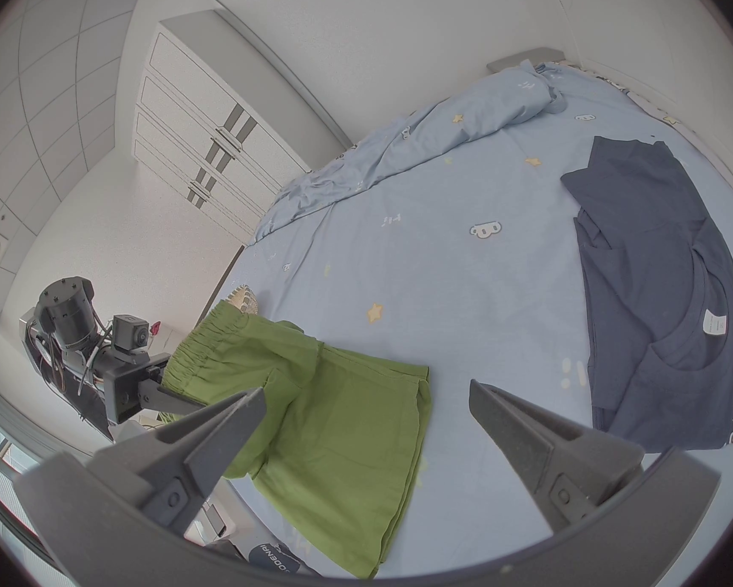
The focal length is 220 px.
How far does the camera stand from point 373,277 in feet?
1.421

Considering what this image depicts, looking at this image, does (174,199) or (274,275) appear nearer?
(274,275)

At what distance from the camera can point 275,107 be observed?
1.074 m

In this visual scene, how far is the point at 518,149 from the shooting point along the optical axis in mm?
366

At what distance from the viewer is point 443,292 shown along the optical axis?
1.059 ft

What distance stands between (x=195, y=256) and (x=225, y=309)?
2850mm

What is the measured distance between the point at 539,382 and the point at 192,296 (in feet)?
11.117

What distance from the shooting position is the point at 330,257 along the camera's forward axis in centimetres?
57.3

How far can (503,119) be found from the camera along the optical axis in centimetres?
40.7

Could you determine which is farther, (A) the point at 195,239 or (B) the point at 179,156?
(A) the point at 195,239

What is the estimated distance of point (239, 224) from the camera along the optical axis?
6.711 feet

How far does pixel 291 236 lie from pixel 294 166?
2.552 ft

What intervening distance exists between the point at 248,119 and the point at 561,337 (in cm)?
168.1

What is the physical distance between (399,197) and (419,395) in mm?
462

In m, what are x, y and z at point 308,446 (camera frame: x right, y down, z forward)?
(-0.087, 0.235, 0.293)

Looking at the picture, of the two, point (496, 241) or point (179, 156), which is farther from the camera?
point (179, 156)

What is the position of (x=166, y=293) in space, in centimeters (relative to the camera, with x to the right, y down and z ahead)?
(-264.2, 3.8, 226.7)

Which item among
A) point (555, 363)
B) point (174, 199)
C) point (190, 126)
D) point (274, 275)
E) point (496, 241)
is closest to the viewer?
point (555, 363)

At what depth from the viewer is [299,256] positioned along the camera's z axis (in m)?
0.704

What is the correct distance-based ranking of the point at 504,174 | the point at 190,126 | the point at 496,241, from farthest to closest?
the point at 190,126, the point at 504,174, the point at 496,241

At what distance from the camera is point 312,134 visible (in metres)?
1.318

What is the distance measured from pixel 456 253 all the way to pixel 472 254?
0.090 feet

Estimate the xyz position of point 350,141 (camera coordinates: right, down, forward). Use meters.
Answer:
(-0.127, -1.213, 1.534)
